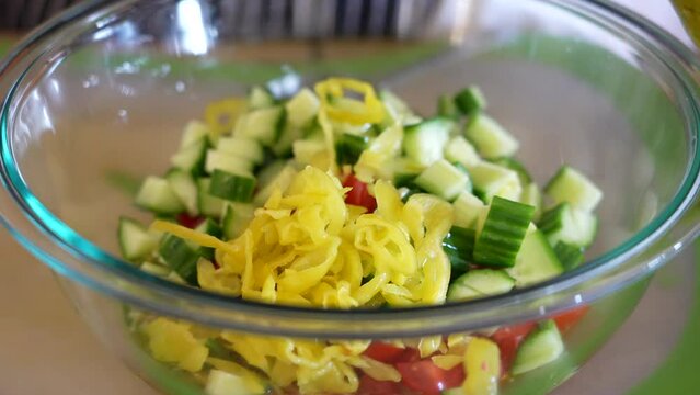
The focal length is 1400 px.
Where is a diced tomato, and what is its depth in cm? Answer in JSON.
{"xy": [511, 342], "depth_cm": 38.0}
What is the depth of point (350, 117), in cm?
47.0
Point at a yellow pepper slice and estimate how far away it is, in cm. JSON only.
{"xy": [348, 104], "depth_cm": 48.4}
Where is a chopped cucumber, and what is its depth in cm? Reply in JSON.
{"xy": [503, 233], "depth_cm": 41.4}
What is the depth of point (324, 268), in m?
0.386
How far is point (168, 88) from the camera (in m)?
0.542
